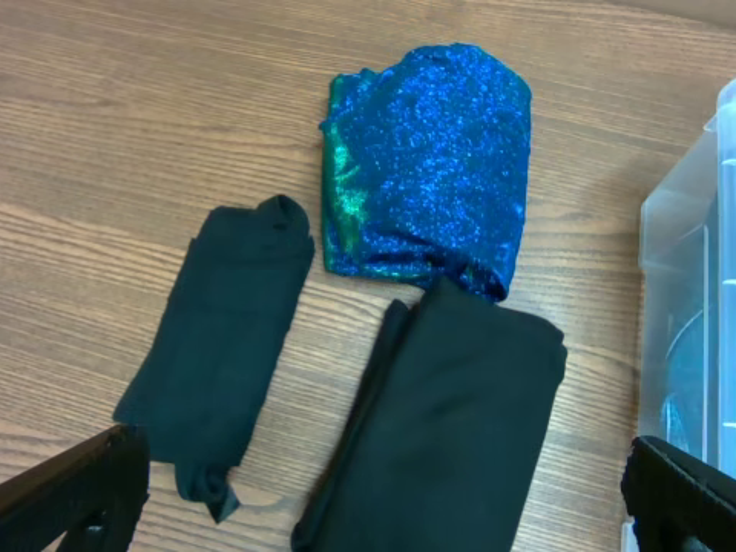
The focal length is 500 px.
Input: Suppose you drive the end effector forward by 150mm. Would you still come up short of the container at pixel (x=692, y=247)? (yes/no)
Output: Yes
Input: My fingers vs the sparkly blue cloth at pixel (x=425, y=128): how far apart, left to right?
Output: Right 31mm
Input: In the left-right direction, how far is the container from the fingers?
Output: Right 212mm
Input: Along the approach axis only, how far from the fingertips to the sparkly blue cloth at pixel (x=425, y=128)?
Output: About 316mm
Input: How far above or below the gripper's pointing line does the sparkly blue cloth at pixel (x=425, y=128) sit in the in-hand camera?
Output: Up 8mm
